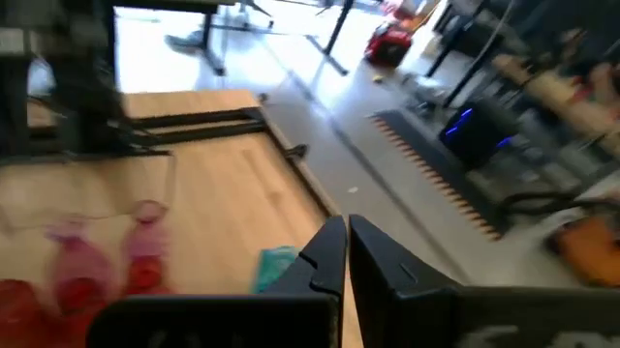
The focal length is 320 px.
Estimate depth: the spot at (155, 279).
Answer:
14.4 inches
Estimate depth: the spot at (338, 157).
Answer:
91.4 inches
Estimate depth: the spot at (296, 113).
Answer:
99.3 inches
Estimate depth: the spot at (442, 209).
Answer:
92.2 inches
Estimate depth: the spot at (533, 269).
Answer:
88.5 inches
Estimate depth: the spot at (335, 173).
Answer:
86.1 inches
